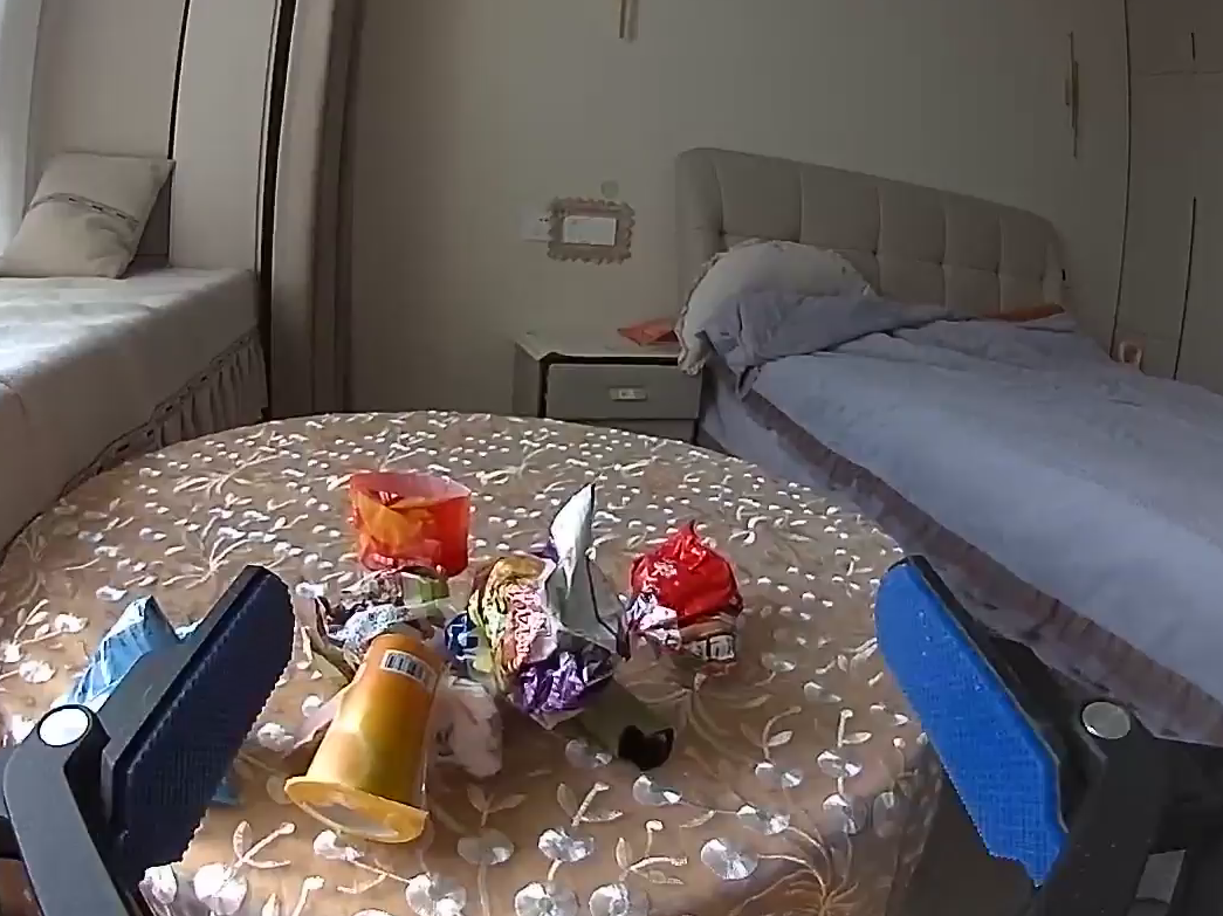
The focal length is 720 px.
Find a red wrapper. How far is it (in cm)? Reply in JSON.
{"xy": [685, 591], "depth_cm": 41.9}
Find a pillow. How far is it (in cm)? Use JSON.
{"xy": [87, 217], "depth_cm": 133.6}
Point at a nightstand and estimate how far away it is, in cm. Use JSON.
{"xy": [599, 380], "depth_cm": 191.1}
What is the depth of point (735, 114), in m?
2.254
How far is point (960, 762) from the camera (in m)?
0.078
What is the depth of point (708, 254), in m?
2.181
